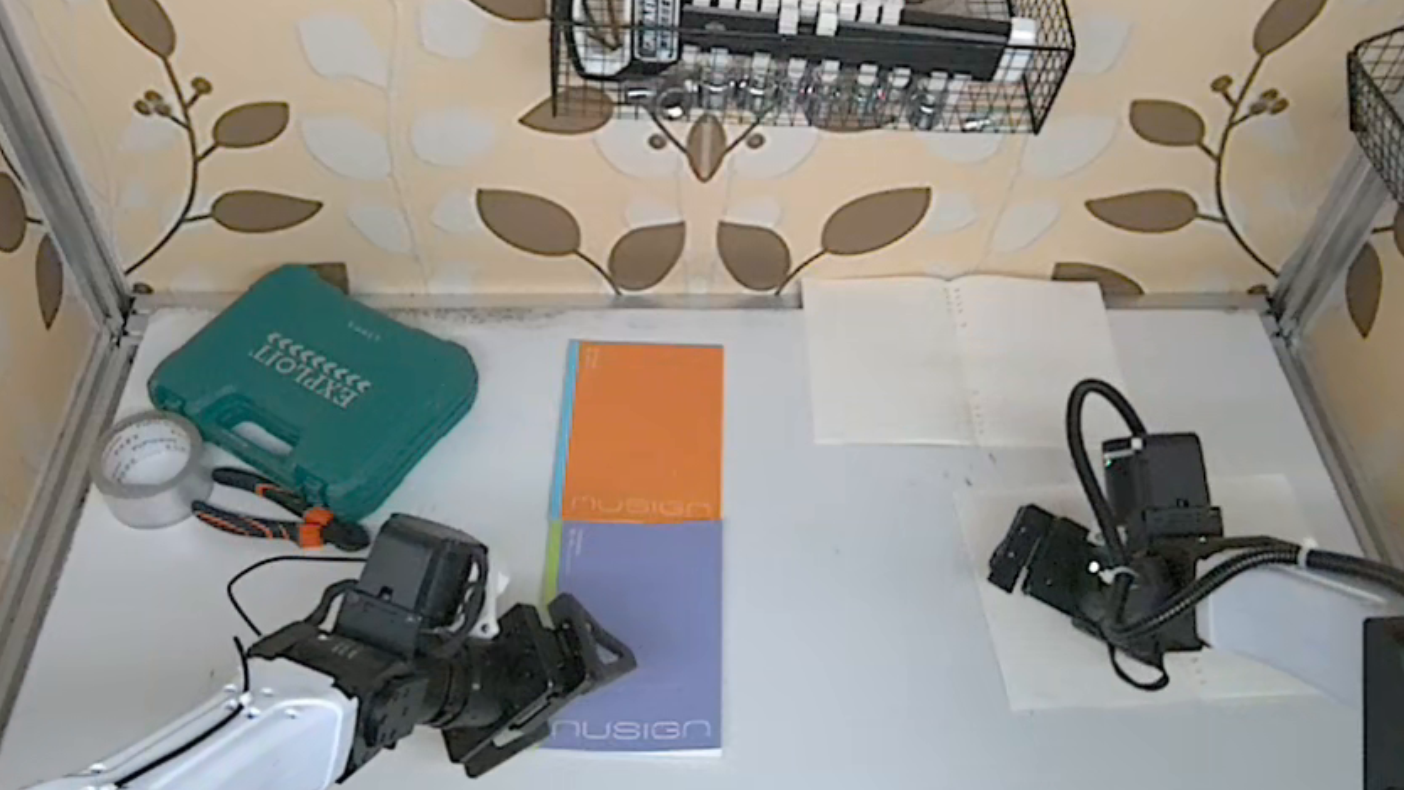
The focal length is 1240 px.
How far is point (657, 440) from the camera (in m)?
1.122
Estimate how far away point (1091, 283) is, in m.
1.235
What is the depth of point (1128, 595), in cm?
74.2
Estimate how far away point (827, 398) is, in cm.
115.6
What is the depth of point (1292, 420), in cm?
114.2
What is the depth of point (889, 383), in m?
1.173
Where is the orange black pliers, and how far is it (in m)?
(308, 528), 1.051 m
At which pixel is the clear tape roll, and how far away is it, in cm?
(154, 467), 110.3 cm
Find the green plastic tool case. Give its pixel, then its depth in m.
(293, 381), 1.106 m
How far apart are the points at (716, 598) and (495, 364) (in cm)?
33.5
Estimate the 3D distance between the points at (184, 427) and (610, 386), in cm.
38.3
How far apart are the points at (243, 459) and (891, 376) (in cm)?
60.0
